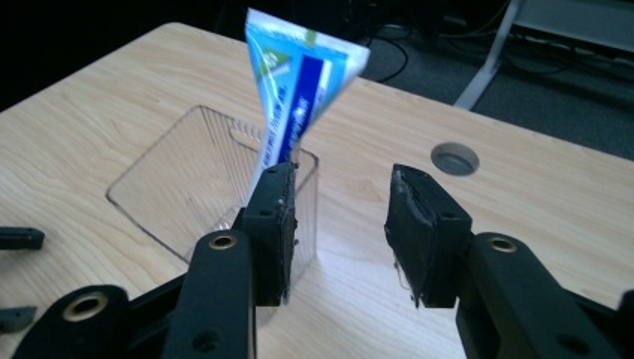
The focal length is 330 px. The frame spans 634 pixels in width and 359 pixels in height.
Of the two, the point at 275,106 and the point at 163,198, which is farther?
the point at 163,198

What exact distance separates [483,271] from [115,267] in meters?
0.311

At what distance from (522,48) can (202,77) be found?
178.7 centimetres

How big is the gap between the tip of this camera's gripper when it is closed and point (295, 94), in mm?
63

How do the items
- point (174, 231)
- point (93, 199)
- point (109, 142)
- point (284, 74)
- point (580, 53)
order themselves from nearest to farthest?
point (284, 74) → point (174, 231) → point (93, 199) → point (109, 142) → point (580, 53)

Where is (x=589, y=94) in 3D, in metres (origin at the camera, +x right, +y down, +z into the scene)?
(1.200, -0.370, 1.415)

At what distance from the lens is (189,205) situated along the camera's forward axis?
0.271m

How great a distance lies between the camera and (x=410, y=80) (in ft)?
5.025

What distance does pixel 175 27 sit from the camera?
1.892 ft

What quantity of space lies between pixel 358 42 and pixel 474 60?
0.595 m

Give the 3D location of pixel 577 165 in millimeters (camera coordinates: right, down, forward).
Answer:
(271, -14, 334)

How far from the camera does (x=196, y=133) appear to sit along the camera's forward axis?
0.810 feet

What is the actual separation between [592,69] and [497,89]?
519 millimetres

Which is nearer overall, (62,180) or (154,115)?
(62,180)

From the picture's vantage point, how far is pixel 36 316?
0.262 metres

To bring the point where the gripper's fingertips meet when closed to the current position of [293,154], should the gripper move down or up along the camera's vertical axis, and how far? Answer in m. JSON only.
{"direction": "up", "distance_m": 0.019}

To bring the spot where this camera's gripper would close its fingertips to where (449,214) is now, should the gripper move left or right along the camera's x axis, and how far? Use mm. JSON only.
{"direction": "right", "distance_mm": 22}

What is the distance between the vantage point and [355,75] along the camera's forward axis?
158 millimetres

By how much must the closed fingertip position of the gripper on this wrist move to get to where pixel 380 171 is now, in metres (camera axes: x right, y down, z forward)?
(0.058, -0.015, 0.228)

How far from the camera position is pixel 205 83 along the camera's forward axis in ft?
1.513

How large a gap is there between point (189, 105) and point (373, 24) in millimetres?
1628

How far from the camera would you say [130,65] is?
1.650 feet

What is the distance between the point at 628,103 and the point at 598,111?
152mm

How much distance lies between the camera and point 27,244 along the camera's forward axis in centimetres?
28.8

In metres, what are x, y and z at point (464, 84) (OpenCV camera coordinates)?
(0.680, -0.435, 1.488)

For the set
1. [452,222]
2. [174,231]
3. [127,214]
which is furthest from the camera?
[174,231]

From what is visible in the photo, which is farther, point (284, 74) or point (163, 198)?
point (163, 198)
